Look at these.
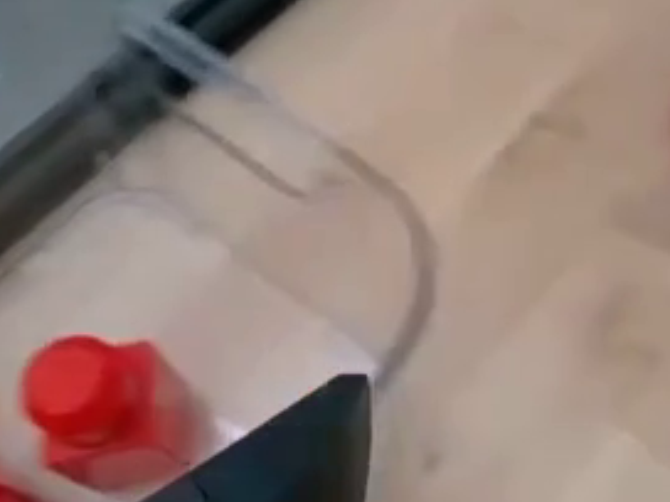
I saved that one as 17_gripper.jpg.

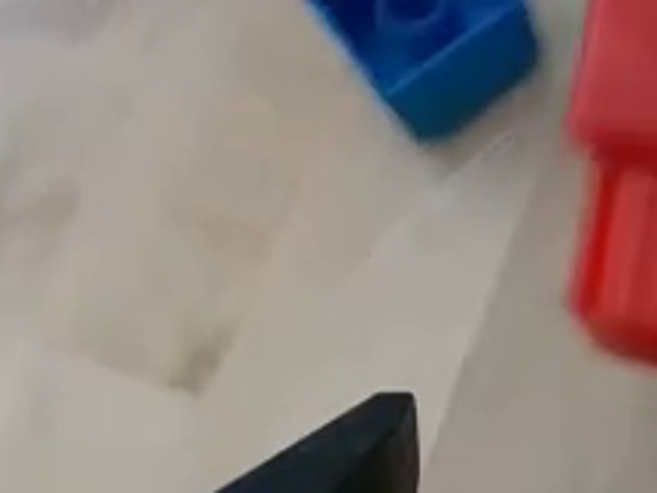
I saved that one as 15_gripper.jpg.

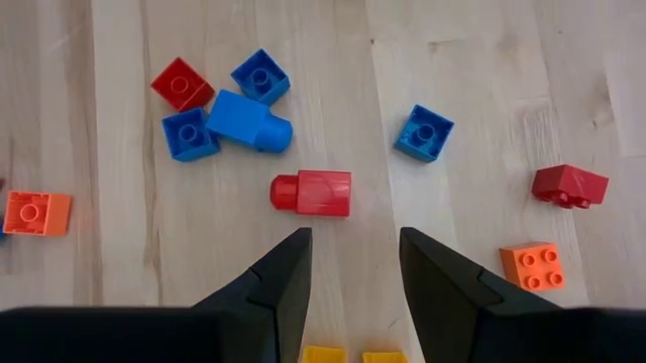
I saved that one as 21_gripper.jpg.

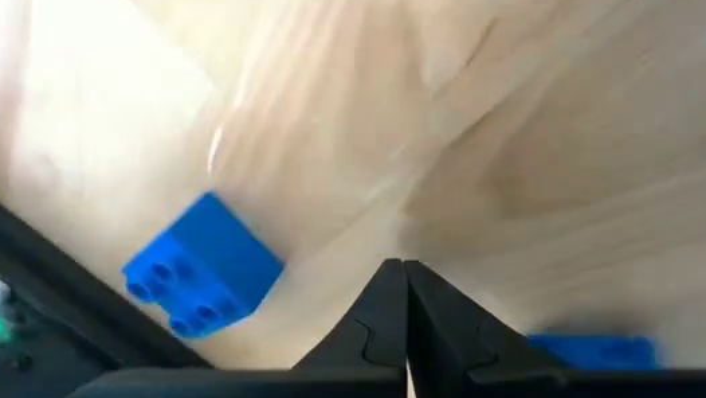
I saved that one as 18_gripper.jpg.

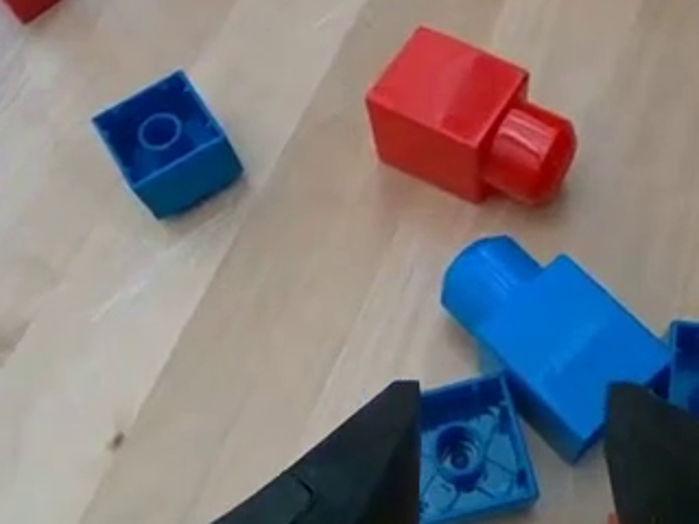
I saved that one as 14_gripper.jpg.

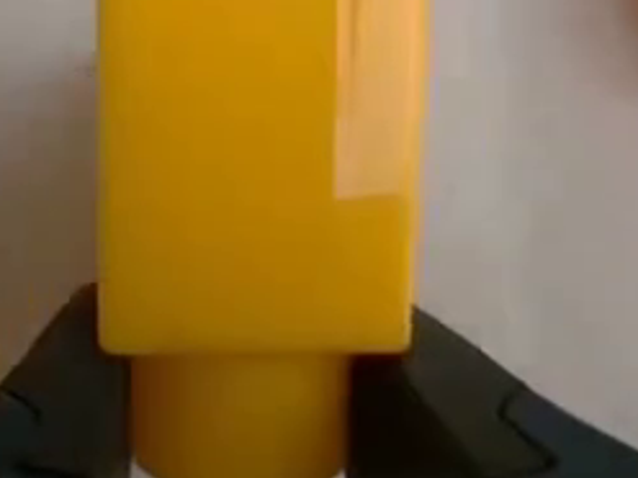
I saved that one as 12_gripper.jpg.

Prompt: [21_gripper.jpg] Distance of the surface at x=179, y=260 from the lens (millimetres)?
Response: 257 mm

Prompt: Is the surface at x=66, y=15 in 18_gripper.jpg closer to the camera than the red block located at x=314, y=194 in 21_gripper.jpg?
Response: yep

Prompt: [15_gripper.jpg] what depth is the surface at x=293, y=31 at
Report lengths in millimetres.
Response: 221 mm

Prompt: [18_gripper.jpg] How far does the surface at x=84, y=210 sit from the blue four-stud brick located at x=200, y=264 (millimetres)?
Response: 78 mm

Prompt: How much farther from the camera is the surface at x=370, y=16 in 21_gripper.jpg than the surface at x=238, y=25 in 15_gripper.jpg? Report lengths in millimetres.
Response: 47 mm

